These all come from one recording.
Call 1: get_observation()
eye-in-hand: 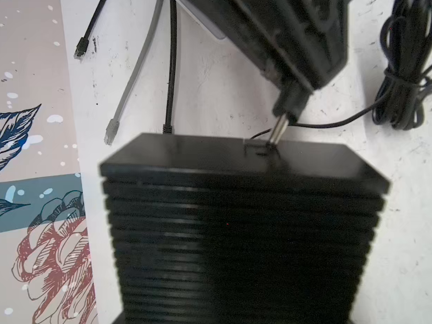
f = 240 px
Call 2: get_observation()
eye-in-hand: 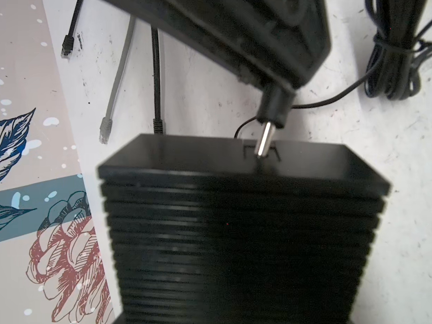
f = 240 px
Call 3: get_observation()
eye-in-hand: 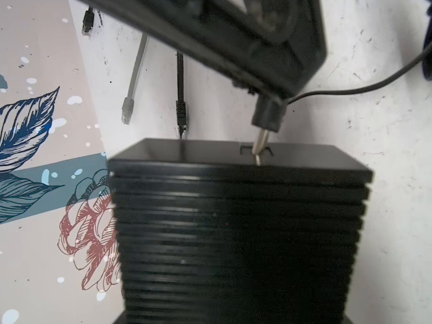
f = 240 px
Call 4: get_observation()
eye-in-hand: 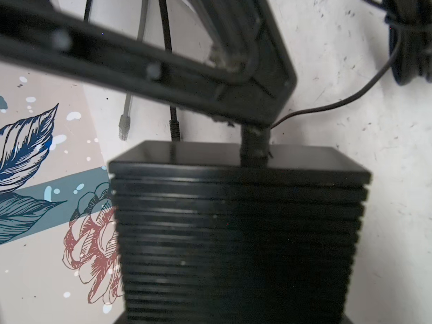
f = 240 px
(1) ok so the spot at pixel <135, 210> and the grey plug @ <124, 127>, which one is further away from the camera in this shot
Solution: grey plug @ <124, 127>
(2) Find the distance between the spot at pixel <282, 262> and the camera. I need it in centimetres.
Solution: 6.2
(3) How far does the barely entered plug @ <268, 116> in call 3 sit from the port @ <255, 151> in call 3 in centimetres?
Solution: 1.0
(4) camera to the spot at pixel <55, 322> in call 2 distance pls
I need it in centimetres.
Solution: 46.2
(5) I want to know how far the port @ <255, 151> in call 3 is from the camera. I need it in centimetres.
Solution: 6.5
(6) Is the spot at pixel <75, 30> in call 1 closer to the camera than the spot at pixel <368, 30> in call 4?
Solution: Nope
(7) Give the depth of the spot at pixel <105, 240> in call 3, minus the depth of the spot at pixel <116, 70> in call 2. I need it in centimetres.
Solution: 19.6
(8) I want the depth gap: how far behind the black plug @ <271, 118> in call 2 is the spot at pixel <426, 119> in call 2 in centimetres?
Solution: 4.8
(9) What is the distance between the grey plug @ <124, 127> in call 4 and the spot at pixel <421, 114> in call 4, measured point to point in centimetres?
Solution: 34.6
